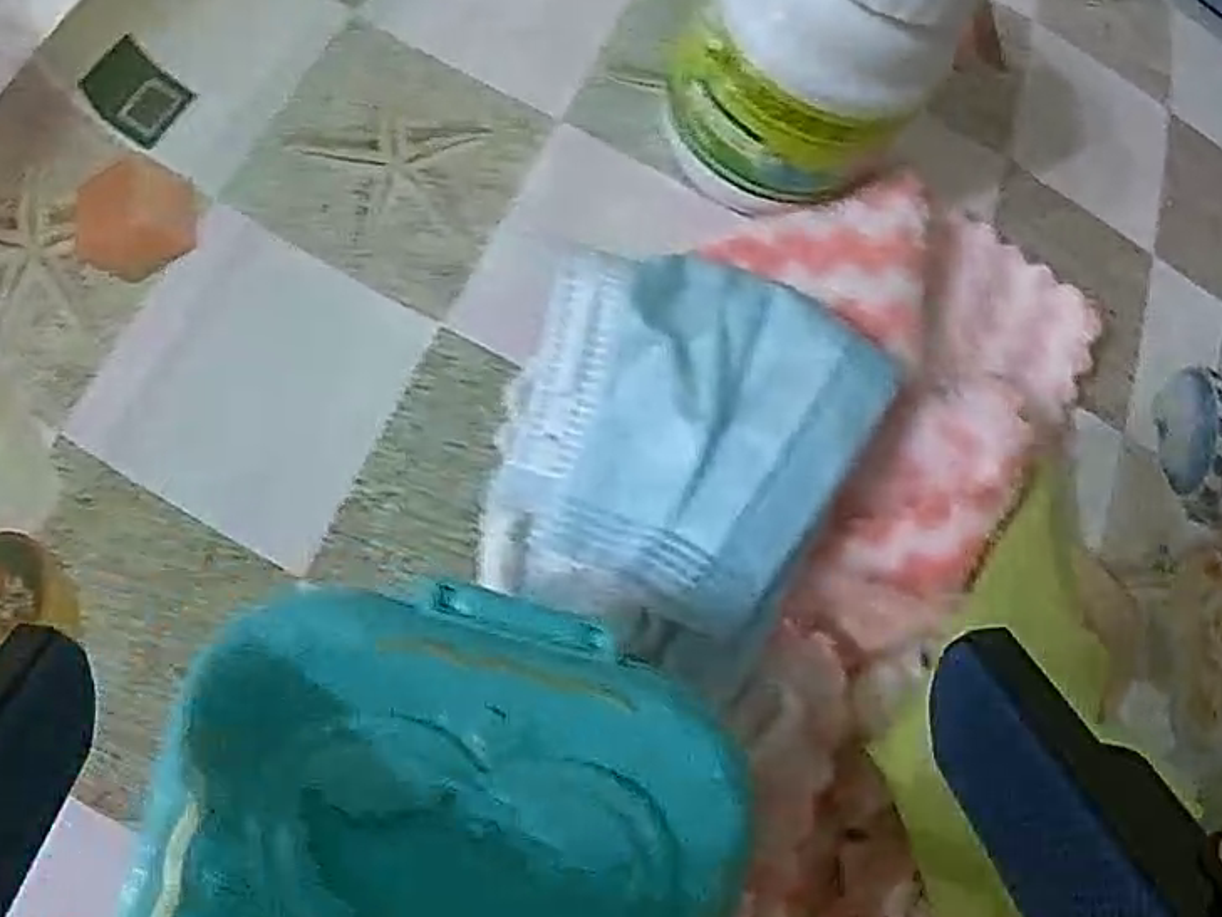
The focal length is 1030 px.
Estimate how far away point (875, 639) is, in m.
0.198
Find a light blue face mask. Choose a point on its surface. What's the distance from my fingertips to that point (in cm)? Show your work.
Where the fingertips would meet: pixel (503, 614), depth ≈ 13.1 cm
Light blue face mask: pixel (691, 409), depth ≈ 20.2 cm
Ahead = object depth - fingertip depth = 20.2 - 13.1 = 7.1 cm
Right of the fingertips ≈ 3.7 cm
Down from the fingertips ≈ -2.2 cm
Total distance = sqrt(ahead^2 + right^2 + down^2) = sqrt(7.1^2 + 3.7^2 + (-2.2)^2) = 8.3 cm
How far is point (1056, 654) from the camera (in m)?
0.199
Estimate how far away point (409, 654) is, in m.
0.131
